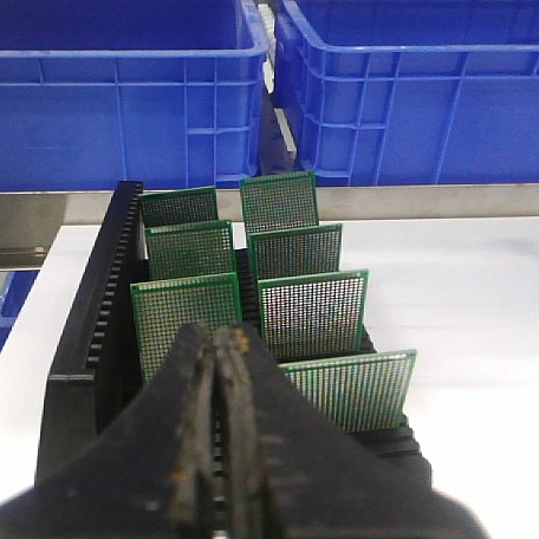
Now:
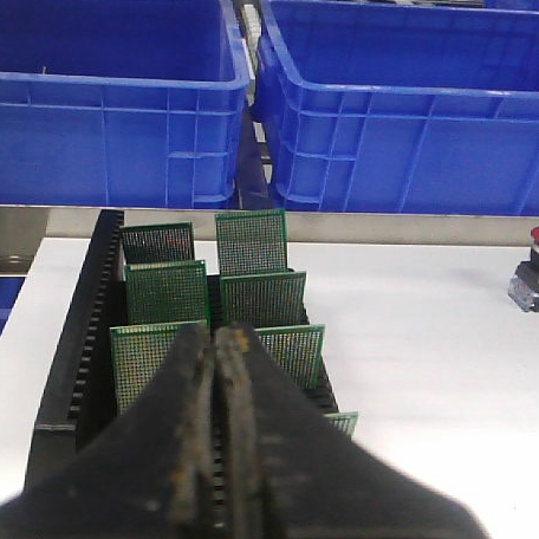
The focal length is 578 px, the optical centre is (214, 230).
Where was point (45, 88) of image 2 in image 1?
[57, 64]
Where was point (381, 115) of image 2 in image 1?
[410, 77]
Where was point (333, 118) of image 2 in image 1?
[360, 83]
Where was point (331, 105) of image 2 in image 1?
[357, 70]
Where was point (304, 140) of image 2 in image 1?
[329, 109]
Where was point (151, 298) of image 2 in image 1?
[175, 263]
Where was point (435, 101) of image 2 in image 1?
[468, 58]
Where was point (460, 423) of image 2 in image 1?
[523, 388]
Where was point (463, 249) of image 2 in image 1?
[507, 221]
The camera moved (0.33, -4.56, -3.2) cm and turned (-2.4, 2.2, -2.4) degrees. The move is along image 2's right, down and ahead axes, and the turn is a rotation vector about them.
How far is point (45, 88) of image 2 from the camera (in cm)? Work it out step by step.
Match in image 1: (57, 64)
Lens distortion: small
With the camera's turn undone = (57, 64) rotated by (2.4, -2.2, 2.4) degrees = (38, 28)
Shift in y = 28 - 88 = -60 px
Pixels from centre = 28 - 230 = -202 px
Depth = (focal length * move down - pixels from centre * move ahead) / shift = (578 * (-4.56) - (-202) * (-3.2)) / (-60) = (-2635.68 - 646.4) / (-60) = -3282.08 / (-60) = 54.7 cm
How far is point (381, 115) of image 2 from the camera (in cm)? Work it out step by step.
Match in image 1: (410, 77)
Lens distortion: small
With the camera's turn undone = (410, 77) rotated by (2.4, -2.2, 2.4) degrees = (394, 61)
Shift in y = 61 - 115 = -54 px
Pixels from centre = 61 - 230 = -169 px
Depth = (focal length * move down - pixels from centre * move ahead) / shift = (578 * (-4.56) - (-169) * (-3.2)) / (-54) = (-2635.68 - 540.8) / (-54) = -3176.48 / (-54) = 58.8 cm
